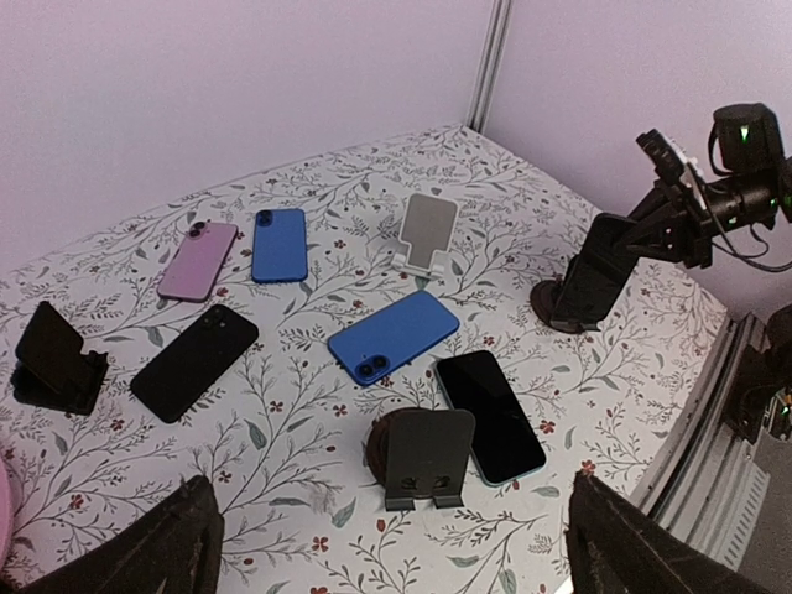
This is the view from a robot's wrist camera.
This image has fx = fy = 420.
Fingertip proximity: the blue phone at <402, 331> or the black phone at <507, 448>? Use a full sentence.
Looking at the blue phone at <402, 331> and the black phone at <507, 448>, the one closer to the robot's fingers is the black phone.
Side offset from my fingertips to the phone stand at <56, 378> (inches)? Use a full sentence.
The left-right offset of the phone stand at <56, 378> with respect to the end effector is 12.6in left.
how far ahead along the gripper direction is the phone stand at <56, 378>
(Unit: inches) Use a full sentence.
Moving straight along its axis, the tool tip reaches the level of the phone stand at <56, 378> after 7.0in.
